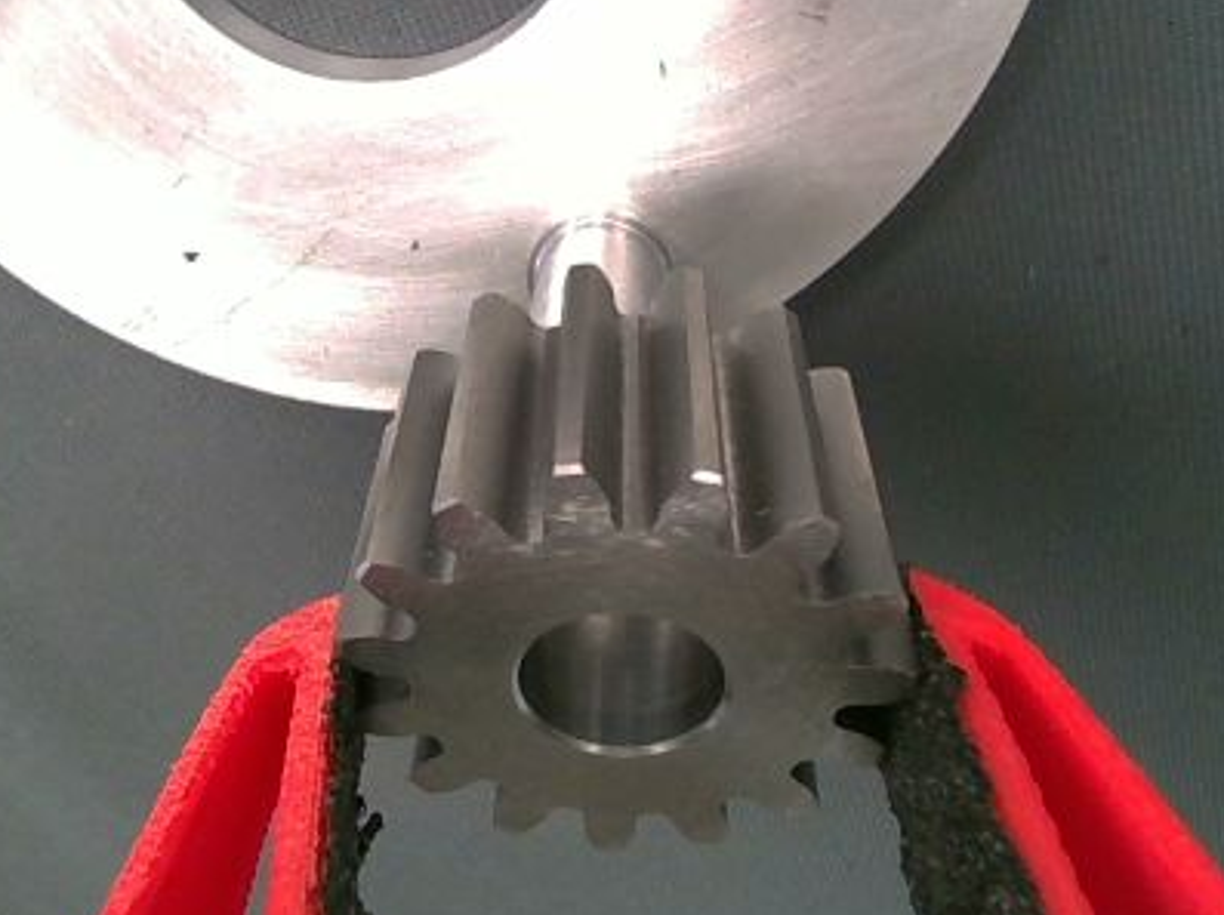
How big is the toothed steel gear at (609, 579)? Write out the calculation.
True span ≈ 4.5 cm
Edges: (413, 766), (829, 371)
Apparent span = √((829 − 413)² + (766 − 371)²) = 574 px
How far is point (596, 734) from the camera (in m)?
0.090
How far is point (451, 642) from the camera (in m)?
0.084
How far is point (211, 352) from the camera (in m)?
0.154
